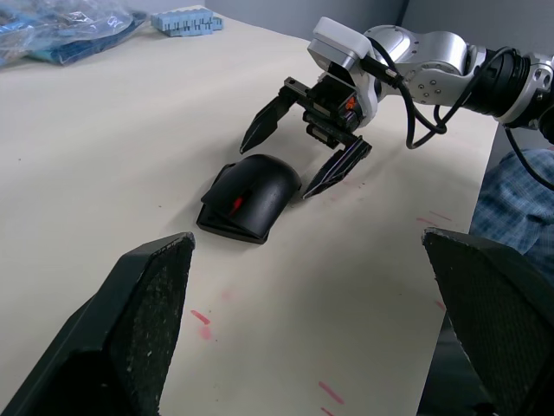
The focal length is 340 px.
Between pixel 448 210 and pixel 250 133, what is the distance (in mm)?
218

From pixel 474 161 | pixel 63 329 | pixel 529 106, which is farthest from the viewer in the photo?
pixel 474 161

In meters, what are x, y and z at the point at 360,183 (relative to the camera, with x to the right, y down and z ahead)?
(0.086, -0.025, 0.369)

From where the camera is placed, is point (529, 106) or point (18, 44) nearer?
point (529, 106)

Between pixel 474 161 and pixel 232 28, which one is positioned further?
pixel 232 28

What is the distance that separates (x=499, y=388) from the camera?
0.228ft

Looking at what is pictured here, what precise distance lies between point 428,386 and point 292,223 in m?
0.16

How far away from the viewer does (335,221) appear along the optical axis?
0.31 m

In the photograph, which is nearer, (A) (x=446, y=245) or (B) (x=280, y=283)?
(A) (x=446, y=245)

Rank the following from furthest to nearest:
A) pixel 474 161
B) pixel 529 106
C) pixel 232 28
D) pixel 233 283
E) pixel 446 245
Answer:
pixel 232 28, pixel 474 161, pixel 529 106, pixel 233 283, pixel 446 245

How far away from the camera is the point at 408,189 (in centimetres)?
37.4

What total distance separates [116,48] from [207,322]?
1.945 ft

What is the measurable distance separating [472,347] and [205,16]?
0.86 meters

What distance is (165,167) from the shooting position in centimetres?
34.2

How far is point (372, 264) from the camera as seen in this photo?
0.903ft

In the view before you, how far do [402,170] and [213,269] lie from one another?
0.26 meters

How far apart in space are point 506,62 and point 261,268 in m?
0.30

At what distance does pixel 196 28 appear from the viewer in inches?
29.99

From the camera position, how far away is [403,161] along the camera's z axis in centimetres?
42.0

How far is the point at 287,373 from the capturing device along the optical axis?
197 millimetres

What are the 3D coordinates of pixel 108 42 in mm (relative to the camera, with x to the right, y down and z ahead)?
(-301, -286, 587)

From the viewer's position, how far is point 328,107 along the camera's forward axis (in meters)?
0.32

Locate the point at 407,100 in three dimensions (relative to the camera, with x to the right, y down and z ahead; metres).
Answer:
(0.110, -0.092, 0.296)
